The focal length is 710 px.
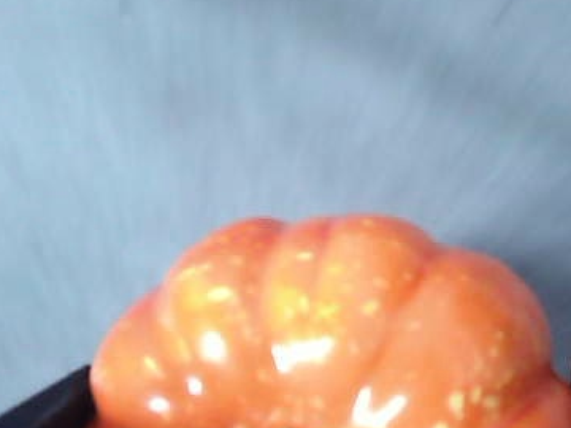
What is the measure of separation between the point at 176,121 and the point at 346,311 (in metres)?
0.13

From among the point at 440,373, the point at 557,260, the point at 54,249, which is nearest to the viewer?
the point at 440,373

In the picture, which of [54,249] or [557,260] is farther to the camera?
[54,249]

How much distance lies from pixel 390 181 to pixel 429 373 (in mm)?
115

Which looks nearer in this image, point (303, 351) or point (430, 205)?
point (303, 351)

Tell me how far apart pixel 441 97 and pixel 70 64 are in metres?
0.11

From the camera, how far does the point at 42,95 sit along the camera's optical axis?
0.22 m

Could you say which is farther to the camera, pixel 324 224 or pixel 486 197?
pixel 486 197

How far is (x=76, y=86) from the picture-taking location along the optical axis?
21.6cm

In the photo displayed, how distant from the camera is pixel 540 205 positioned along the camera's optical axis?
7.29 inches

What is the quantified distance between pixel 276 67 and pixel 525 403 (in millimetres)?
139

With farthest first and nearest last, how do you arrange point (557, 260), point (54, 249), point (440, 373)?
point (54, 249) > point (557, 260) > point (440, 373)

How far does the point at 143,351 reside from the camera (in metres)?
0.10

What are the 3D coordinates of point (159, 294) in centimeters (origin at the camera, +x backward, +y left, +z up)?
(-10.5, 1.8, -1.2)

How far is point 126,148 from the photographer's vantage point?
0.21m

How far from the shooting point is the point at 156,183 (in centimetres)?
20.7

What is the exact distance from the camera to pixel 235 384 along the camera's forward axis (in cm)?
9.1

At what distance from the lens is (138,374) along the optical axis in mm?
97

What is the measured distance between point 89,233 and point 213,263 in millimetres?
119

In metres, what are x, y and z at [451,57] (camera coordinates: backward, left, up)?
(-0.195, -0.046, 0.043)

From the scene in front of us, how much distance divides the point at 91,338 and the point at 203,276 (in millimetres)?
118

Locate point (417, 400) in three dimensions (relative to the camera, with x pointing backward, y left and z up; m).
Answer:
(-0.082, -0.015, -0.022)

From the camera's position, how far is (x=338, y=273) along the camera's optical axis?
9.0 cm
